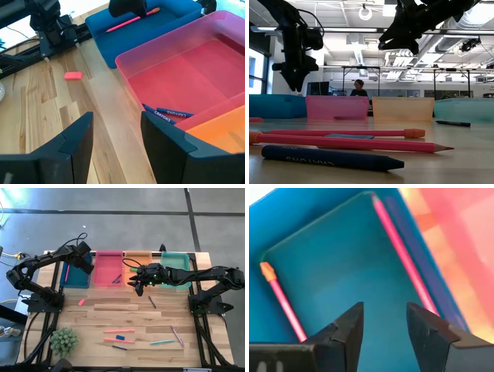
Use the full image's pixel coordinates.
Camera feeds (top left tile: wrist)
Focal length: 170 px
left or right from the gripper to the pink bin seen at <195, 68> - Right.
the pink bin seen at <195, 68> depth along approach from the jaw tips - 265 mm.
